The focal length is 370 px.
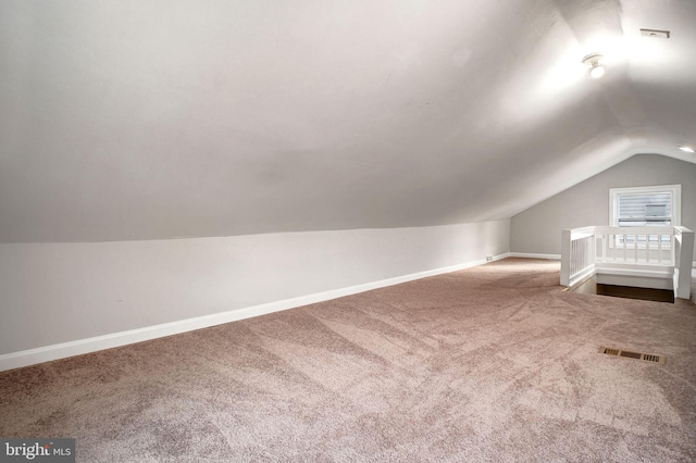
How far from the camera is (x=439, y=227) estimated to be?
6.50 m

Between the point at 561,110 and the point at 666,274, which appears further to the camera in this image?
the point at 666,274

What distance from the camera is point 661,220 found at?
7328mm

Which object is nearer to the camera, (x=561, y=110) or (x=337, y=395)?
(x=337, y=395)

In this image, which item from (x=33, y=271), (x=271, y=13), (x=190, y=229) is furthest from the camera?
(x=190, y=229)

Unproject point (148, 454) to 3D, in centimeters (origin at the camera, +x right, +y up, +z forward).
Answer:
(-83, -93, 153)

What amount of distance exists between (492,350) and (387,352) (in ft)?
2.53

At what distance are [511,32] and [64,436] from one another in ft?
11.2

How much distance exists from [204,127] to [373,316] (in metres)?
2.39

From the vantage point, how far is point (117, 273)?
2.90 meters

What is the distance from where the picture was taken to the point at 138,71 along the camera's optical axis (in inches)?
64.8

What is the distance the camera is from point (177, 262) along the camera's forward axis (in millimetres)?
3223

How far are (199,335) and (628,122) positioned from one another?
5941 millimetres

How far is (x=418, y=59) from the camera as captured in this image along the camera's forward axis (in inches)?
91.6

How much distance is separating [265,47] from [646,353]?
320cm

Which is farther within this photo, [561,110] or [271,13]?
[561,110]

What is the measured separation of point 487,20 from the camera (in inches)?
89.3

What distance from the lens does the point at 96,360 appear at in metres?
2.61

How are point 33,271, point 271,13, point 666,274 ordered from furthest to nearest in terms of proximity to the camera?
point 666,274
point 33,271
point 271,13

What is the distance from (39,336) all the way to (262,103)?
227cm

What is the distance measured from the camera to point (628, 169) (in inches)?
300

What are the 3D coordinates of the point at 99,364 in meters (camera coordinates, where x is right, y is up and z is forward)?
(-1.71, -0.92, 2.53)

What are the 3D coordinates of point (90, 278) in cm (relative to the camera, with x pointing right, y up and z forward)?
(-195, -36, 278)
